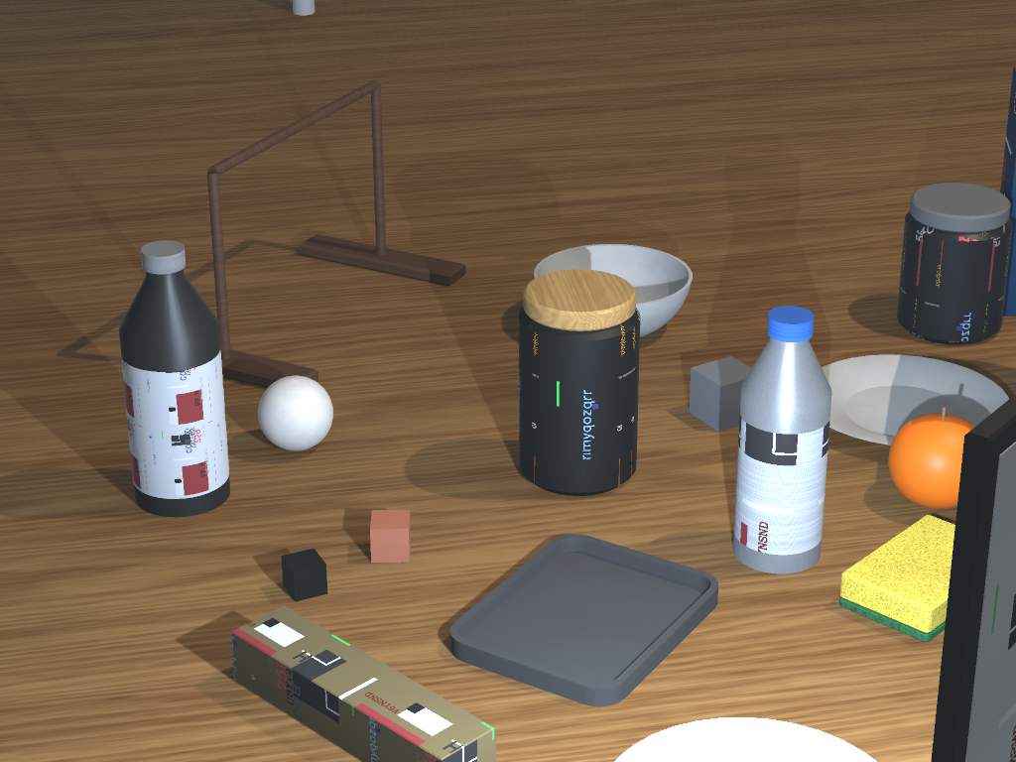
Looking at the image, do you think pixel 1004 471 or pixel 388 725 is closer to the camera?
pixel 1004 471

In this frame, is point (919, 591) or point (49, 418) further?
point (49, 418)

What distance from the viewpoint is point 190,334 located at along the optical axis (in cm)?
145.5

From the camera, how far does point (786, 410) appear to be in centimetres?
138.0

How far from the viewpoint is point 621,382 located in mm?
1499

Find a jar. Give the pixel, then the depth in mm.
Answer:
(954, 263), 1728 mm

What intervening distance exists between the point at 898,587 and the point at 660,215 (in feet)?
2.417

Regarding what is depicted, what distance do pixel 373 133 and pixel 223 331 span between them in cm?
26.4

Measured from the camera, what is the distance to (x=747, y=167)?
215.5 cm

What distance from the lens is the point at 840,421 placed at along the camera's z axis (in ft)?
5.300

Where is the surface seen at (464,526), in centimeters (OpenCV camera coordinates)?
(-3.1, 10.3, 149.4)

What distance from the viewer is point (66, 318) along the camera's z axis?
5.973 feet

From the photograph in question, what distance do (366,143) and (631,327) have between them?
80.2 centimetres

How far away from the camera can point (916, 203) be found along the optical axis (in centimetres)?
174.2

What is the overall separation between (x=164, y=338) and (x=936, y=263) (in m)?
0.659

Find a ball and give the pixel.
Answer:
(295,413)

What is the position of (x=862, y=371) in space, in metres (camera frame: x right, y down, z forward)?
(0.286, -0.008, 1.694)

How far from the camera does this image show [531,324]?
4.891 feet

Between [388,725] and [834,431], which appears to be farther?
[834,431]
